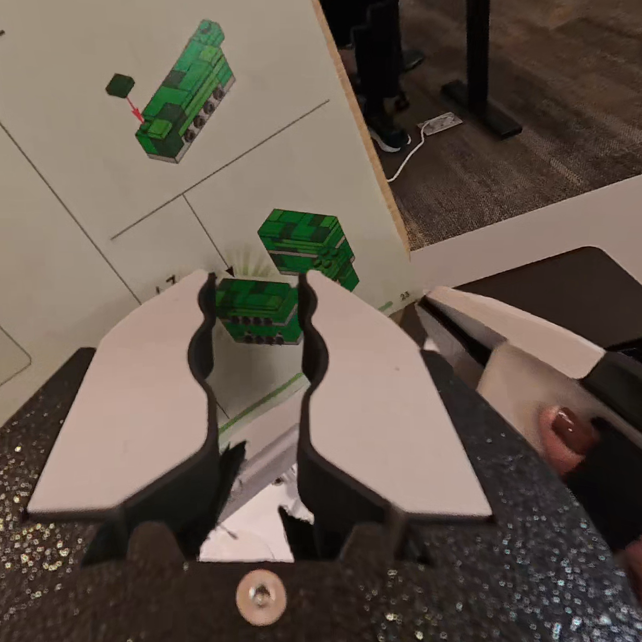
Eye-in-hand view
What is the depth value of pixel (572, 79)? 73.0 inches
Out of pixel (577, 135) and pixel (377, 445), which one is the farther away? Pixel (577, 135)
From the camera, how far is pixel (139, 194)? 4.7 inches
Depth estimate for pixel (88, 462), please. 2.5 inches
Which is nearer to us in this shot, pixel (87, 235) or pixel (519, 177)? Pixel (87, 235)
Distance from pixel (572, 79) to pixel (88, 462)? 90.4 inches
